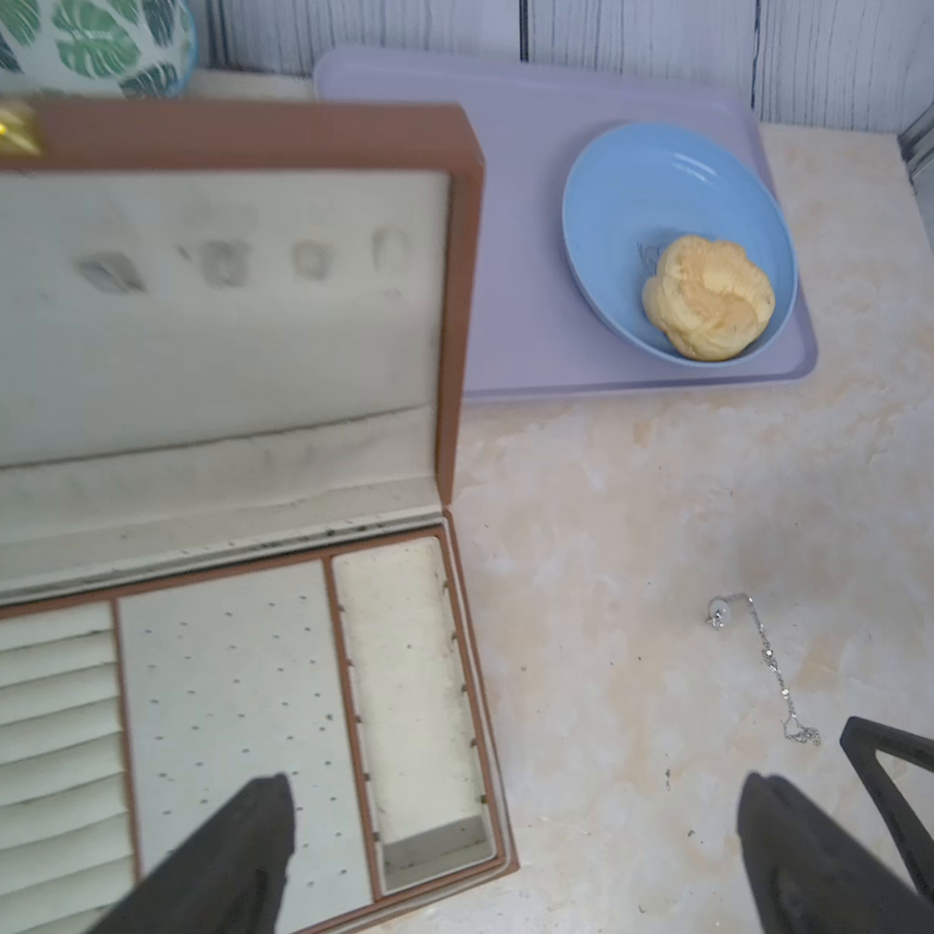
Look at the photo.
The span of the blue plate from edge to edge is 19.9 cm.
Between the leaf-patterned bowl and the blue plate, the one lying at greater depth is the blue plate.
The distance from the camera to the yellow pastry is 37.5 cm.
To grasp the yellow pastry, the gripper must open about 8.9 cm.
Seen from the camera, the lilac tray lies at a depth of 37.7 cm.
